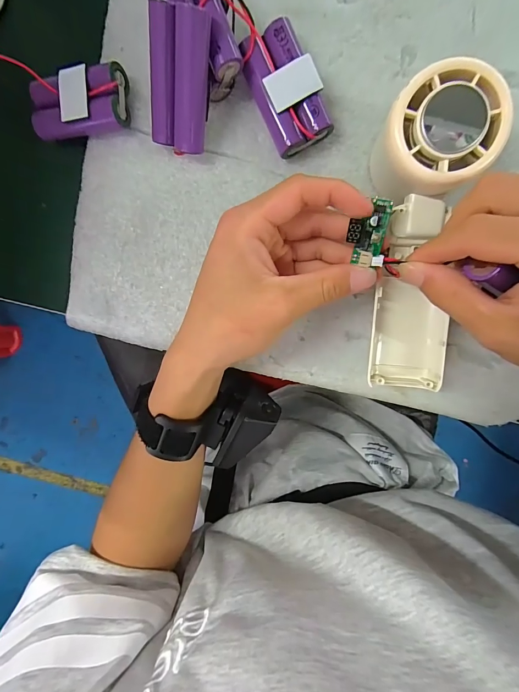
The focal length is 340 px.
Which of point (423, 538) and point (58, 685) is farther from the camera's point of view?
point (423, 538)

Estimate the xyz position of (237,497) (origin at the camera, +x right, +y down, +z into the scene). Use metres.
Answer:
(-0.023, 0.162, 0.366)

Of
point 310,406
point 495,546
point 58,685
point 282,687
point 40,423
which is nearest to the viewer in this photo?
point 282,687

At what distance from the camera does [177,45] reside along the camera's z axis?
0.182 meters

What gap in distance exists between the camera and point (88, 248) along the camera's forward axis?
0.245 metres

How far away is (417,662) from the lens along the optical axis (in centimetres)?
17.5

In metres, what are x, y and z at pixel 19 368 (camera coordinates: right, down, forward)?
(-0.749, 0.069, 1.066)

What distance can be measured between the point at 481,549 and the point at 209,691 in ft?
0.654

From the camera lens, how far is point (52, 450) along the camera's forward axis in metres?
1.124

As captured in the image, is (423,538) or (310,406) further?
(310,406)

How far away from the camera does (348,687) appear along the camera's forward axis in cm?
16.2

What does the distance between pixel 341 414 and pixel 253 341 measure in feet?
0.789

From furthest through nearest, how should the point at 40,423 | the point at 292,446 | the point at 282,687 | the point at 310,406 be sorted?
the point at 40,423, the point at 310,406, the point at 292,446, the point at 282,687

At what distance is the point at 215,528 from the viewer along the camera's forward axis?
0.326 m

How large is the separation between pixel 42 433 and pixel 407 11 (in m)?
1.295

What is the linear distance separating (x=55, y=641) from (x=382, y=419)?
0.346m

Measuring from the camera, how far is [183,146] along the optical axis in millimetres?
210

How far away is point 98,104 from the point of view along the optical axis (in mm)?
214

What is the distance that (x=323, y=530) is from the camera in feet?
0.811

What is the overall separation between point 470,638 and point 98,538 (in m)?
0.254

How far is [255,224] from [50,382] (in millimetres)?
1129

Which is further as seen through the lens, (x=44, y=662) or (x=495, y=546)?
(x=495, y=546)

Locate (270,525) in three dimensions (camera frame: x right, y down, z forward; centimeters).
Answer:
(0.9, 15.1, 28.7)
